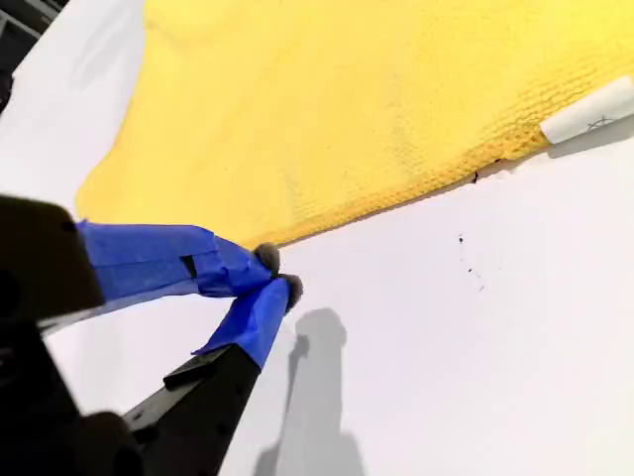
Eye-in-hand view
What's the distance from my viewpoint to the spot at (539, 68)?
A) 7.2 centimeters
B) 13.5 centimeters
B)
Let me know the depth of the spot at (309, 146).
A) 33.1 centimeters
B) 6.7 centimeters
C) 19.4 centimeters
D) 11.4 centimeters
C)
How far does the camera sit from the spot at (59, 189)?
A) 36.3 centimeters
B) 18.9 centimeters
A)
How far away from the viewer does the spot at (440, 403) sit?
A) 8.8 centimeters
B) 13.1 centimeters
B)
